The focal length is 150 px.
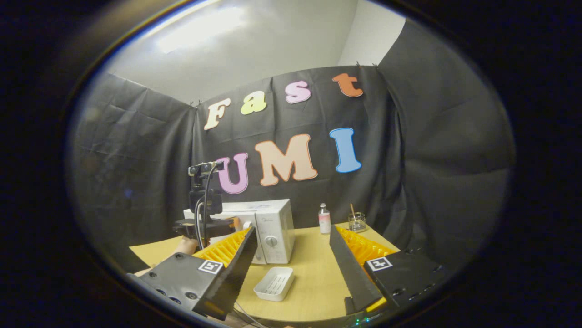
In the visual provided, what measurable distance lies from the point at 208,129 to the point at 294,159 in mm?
846

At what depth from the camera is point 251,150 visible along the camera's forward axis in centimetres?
97.8

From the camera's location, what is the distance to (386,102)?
30.67 inches

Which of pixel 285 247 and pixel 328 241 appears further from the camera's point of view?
pixel 328 241

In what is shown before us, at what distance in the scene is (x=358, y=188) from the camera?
0.823 m

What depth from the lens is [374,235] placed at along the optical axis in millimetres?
534

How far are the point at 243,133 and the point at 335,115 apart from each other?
0.664m

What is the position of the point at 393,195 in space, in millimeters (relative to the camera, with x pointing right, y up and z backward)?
(655, -207, -764)

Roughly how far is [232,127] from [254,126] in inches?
7.87

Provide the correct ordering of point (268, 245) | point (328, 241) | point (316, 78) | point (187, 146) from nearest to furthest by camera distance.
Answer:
point (268, 245) < point (328, 241) < point (316, 78) < point (187, 146)

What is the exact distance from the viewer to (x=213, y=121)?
3.644 feet

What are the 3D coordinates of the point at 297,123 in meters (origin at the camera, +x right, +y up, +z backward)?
(0.034, 0.331, -0.943)

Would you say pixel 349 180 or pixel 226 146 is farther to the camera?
pixel 226 146

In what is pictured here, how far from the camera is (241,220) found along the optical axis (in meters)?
0.430

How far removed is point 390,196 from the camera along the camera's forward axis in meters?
0.769

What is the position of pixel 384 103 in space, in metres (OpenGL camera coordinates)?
(0.652, 0.511, -0.780)

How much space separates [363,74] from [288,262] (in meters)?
1.445

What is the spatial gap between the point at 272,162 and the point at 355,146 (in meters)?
0.543

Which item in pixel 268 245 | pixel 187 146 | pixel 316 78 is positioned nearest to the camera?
pixel 268 245

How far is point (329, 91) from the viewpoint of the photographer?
3.016 feet

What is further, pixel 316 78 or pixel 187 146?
pixel 187 146

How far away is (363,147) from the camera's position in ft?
2.750

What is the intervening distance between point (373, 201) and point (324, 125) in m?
0.640
